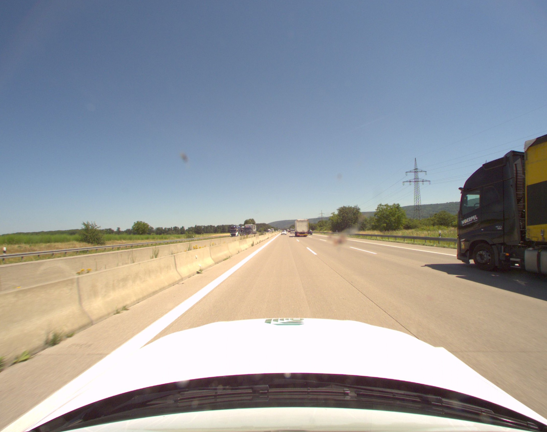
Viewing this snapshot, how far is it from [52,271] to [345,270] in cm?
857

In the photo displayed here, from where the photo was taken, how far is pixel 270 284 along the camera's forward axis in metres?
6.64

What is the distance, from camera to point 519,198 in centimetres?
695

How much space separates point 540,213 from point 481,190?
2155mm

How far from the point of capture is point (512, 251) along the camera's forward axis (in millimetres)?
7166

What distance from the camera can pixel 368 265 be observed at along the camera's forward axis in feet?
31.6

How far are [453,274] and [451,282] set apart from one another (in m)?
1.61

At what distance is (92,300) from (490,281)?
373 inches

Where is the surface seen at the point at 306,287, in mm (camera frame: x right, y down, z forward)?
(886, 1863, 6192)

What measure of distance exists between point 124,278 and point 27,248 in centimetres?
3554

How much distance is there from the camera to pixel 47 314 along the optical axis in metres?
3.47

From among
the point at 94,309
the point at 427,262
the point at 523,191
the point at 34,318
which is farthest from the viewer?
the point at 427,262

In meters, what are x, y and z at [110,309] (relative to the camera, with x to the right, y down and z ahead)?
(-2.98, 1.70, 4.43)

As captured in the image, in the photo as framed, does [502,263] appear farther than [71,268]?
Yes

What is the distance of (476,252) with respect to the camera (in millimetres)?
8484

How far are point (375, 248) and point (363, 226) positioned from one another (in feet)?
205

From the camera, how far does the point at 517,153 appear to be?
7.14 metres

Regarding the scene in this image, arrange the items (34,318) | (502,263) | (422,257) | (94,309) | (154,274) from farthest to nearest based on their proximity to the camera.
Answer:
(422,257) > (502,263) > (154,274) > (94,309) > (34,318)

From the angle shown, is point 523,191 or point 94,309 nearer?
point 94,309

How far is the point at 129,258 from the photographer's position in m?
8.82

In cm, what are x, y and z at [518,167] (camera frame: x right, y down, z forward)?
(737, -144, 702)

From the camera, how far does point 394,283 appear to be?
249 inches

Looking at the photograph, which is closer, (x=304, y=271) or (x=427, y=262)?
(x=304, y=271)
